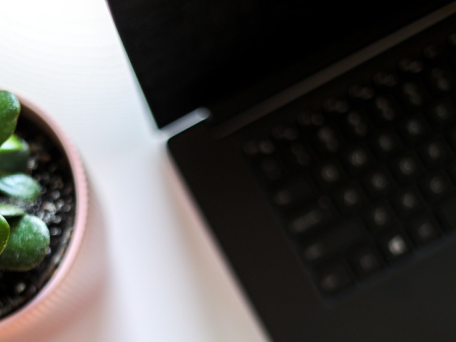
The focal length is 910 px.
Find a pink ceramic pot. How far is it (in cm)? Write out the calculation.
Location: (69, 270)
Edge pixels: (12, 339), (64, 134)
Size in pixels = √((64 − 12)² + (339 − 134)²) = 211 px
Real size ≈ 10.7 cm
Distance from the camera = focal length × real size / size in pixels = 910 × 10.7 / 211 = 46.1 cm
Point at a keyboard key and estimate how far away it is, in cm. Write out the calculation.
Location: (334, 240)
Edge pixels: (305, 256), (360, 226)
Size in pixels = √((360 − 305)² + (256 − 226)²) = 63 px
Real size ≈ 3.6 cm
Distance from the camera = focal length × real size / size in pixels = 910 × 3.6 / 63 = 52.0 cm
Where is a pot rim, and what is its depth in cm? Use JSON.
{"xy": [69, 251], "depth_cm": 45.3}
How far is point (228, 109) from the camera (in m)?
0.525
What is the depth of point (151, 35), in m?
0.455
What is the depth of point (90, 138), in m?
0.548
